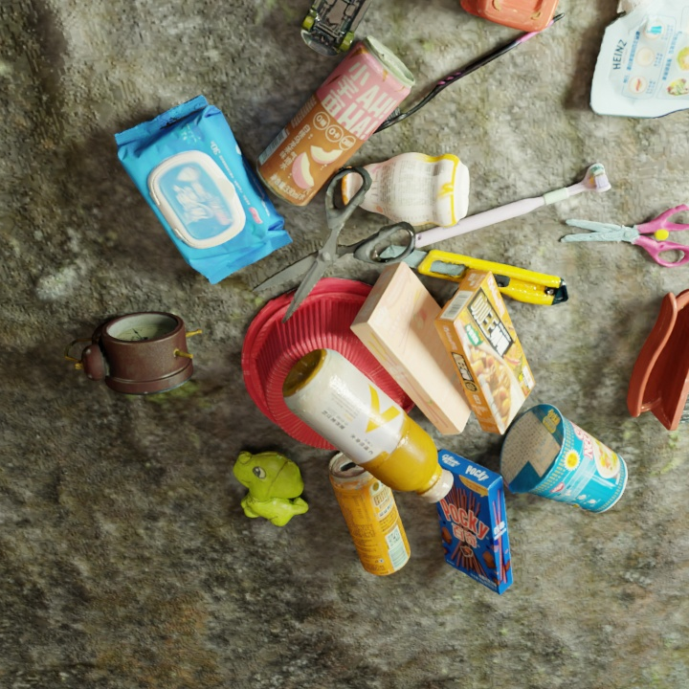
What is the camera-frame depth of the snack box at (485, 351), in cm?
84.6
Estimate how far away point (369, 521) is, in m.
0.93
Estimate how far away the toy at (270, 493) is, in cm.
95.3
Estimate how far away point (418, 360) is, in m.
0.83
